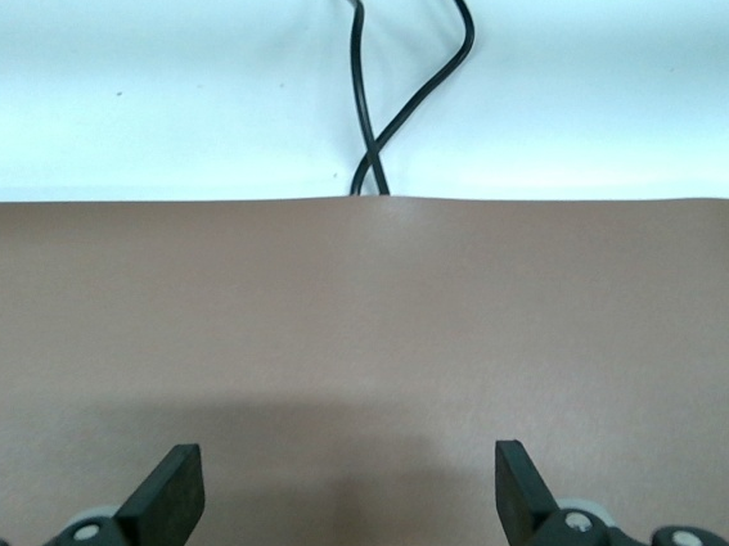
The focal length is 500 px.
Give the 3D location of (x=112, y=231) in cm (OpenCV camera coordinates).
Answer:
(-14.2, -2.3, 28.3)

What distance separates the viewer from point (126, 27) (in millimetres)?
345

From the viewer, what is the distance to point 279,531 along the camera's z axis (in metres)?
0.231

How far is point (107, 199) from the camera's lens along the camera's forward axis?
1.025 feet

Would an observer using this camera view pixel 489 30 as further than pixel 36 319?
Yes

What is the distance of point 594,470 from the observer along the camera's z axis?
0.759 feet

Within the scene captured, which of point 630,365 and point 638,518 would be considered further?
point 630,365

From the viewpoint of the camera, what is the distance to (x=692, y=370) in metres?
0.244

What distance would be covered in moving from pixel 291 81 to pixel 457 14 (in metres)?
0.121

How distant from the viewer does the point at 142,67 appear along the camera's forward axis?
0.337 metres

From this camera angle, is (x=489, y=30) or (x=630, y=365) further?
(x=489, y=30)

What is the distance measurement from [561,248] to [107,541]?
23.9 centimetres

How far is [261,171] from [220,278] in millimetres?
79

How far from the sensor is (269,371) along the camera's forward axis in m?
0.254

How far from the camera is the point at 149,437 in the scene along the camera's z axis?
247 millimetres

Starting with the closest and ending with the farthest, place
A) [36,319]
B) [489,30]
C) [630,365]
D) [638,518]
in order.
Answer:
[638,518]
[630,365]
[36,319]
[489,30]

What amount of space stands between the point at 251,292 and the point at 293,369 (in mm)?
48

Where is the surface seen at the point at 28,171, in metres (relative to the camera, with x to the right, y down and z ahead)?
(-0.213, -0.065, 0.321)

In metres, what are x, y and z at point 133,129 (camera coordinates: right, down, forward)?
(-0.150, -0.093, 0.325)

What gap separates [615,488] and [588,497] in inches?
0.54

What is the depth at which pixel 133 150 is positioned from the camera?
0.321m

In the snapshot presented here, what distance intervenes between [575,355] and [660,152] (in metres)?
0.149

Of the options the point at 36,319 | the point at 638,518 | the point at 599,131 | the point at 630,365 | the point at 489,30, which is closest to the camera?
the point at 638,518
